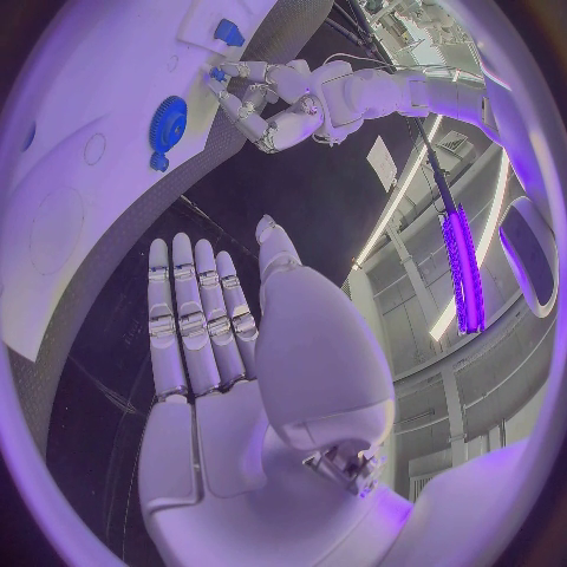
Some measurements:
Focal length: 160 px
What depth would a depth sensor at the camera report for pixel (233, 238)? 918 mm.
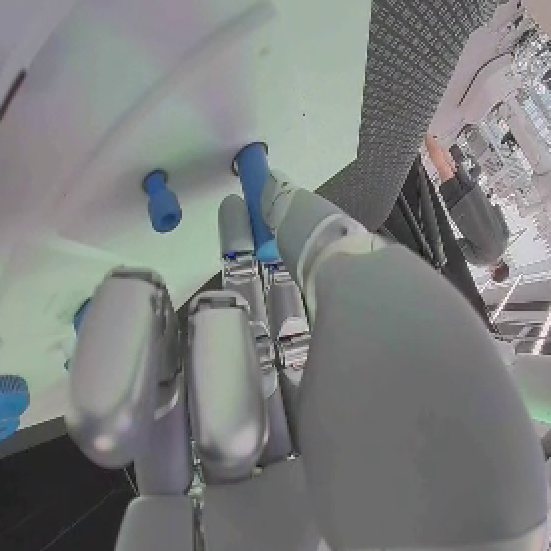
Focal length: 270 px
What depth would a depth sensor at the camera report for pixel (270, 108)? 127 mm.
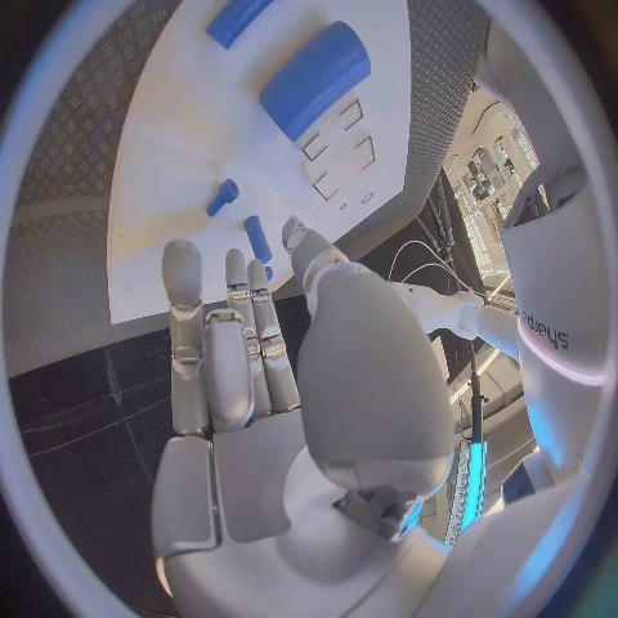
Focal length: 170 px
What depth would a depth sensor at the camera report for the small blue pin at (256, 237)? 162 mm.
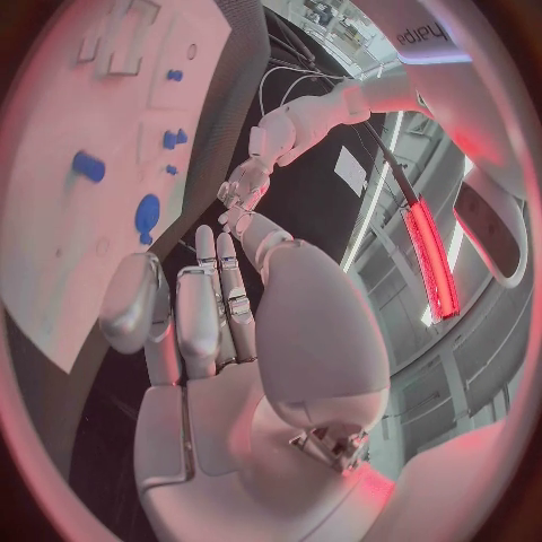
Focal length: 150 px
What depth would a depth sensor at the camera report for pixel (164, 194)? 265 mm.
